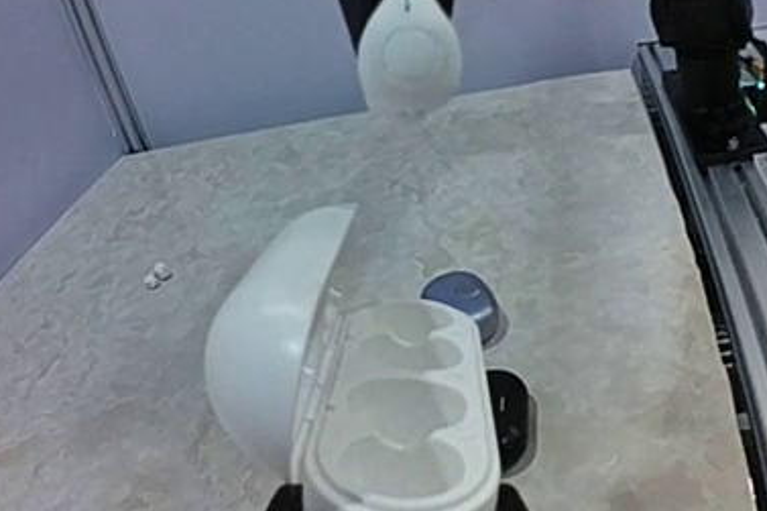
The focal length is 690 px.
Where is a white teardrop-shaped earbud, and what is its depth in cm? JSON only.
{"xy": [407, 47], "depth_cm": 10.1}
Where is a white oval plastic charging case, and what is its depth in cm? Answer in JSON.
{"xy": [379, 438], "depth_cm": 7.9}
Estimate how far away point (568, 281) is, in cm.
46.5
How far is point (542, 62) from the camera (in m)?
0.842
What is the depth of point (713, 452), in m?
0.306
